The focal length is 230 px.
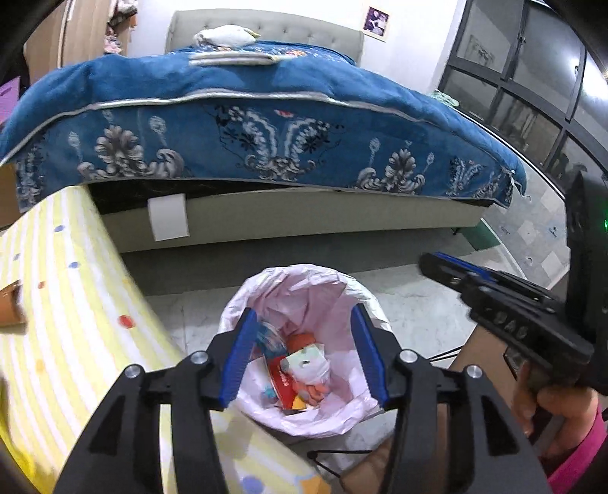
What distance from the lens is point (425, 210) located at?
73.7 cm

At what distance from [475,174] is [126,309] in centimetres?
92.9

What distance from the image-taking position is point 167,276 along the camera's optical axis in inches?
24.24

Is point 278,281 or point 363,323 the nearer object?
point 363,323

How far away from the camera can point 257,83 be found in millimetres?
288

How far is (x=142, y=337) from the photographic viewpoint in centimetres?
15.3

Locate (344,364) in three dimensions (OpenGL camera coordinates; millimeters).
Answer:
(77, -201, -401)

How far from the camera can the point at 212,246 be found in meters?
0.725

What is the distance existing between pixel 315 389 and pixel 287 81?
572 millimetres

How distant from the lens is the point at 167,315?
543 mm

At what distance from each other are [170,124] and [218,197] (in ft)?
0.659

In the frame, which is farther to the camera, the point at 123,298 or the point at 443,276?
the point at 123,298

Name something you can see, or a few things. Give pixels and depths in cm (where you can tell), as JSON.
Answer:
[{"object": "yellow striped table", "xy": [67, 303]}, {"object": "blue quilt", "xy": [265, 125], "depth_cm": 35.0}, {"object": "pink liner", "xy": [342, 289], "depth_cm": 40.5}]

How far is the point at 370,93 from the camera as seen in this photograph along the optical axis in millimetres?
346

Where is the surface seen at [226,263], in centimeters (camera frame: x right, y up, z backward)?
(-23.6, -2.2, -69.5)

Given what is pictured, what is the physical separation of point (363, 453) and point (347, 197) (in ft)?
2.112

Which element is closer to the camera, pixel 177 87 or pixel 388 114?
pixel 177 87

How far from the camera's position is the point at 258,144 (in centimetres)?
37.1
